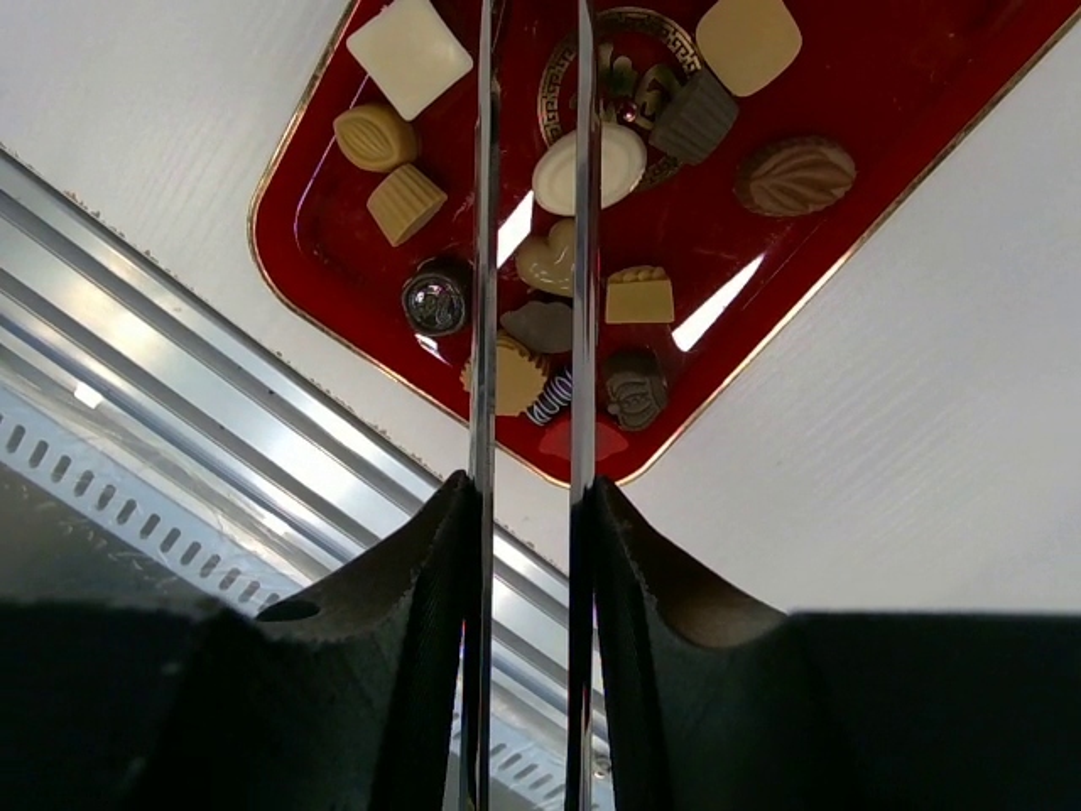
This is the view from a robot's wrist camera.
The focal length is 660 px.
Operator: Measure the straight-line distance from the chocolate near (635,387) to the tray near (890,80). No need to be exact.
Robot: 125 millimeters.
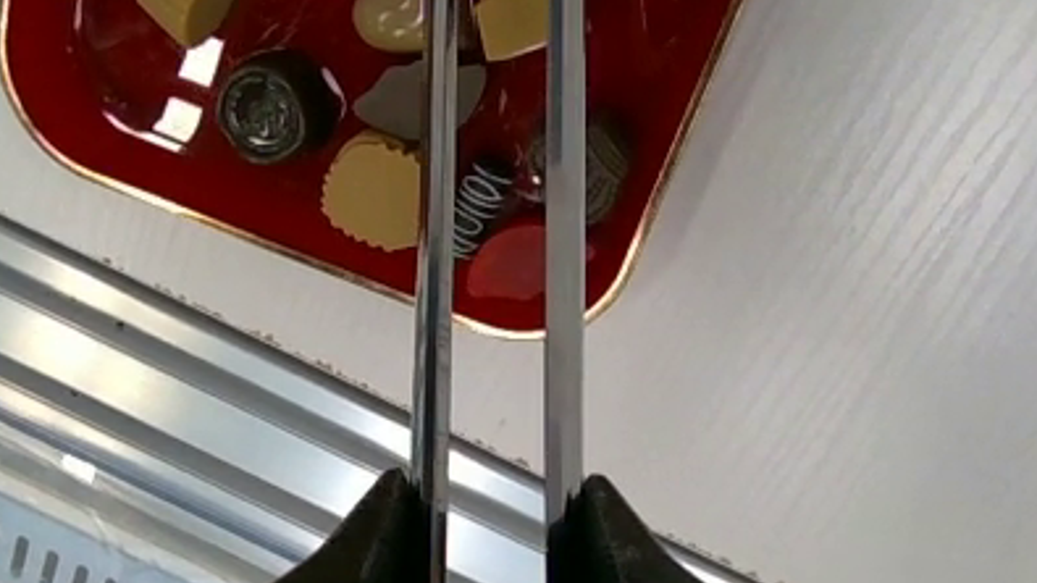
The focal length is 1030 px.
Operator: Measure the straight-line distance from the chocolate near (276,106) to the tray near (111,98). No need to be exact.
Robot: 51 millimeters.
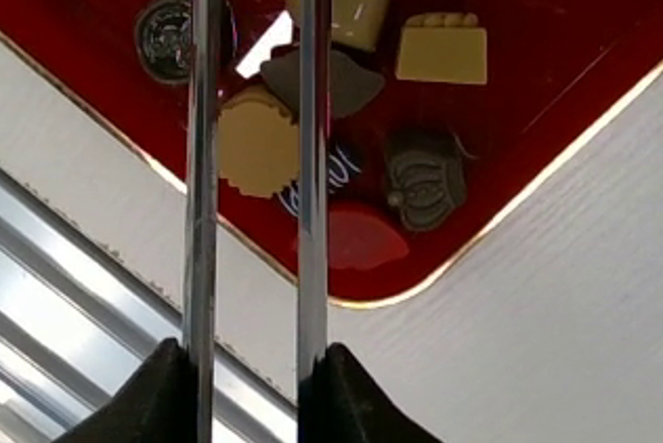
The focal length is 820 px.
Operator: Measure the straight-line distance from the tray near (586,26) to the chocolate near (426,183). No need to be exact.
Robot: 60 millimeters.
